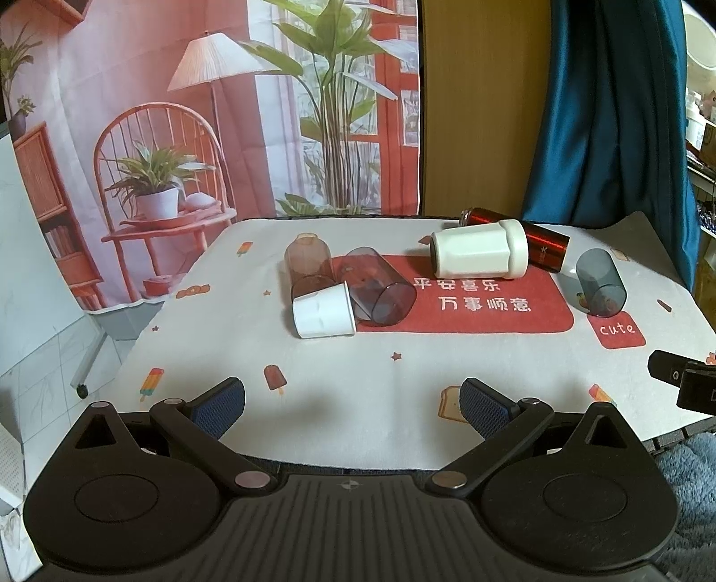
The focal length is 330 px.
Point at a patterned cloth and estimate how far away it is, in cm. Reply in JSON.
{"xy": [358, 372], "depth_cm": 36.4}
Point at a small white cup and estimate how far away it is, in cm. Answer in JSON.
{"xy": [322, 310], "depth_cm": 37.5}
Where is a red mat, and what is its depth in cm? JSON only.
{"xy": [483, 305], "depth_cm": 44.1}
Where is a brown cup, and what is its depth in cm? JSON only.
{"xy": [309, 262], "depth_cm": 43.2}
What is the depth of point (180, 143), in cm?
69.4
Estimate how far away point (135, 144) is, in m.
0.668
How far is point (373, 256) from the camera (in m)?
0.434
